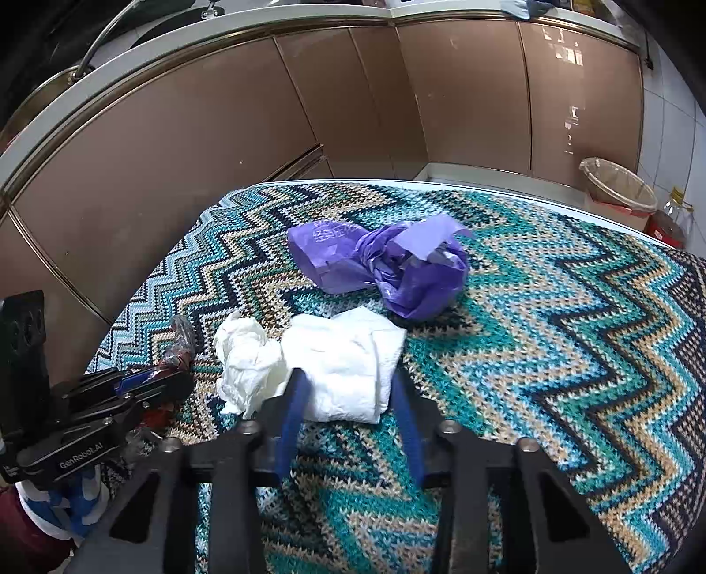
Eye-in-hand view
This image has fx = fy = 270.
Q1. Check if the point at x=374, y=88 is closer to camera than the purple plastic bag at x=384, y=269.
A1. nope

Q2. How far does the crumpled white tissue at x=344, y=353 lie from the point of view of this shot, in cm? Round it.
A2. 12 cm

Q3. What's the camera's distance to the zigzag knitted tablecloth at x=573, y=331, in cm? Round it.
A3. 10 cm

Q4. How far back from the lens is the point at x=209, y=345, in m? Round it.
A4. 0.18 m

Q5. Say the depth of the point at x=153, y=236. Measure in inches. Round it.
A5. 13 in

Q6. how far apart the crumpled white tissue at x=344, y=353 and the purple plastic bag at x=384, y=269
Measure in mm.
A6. 47 mm

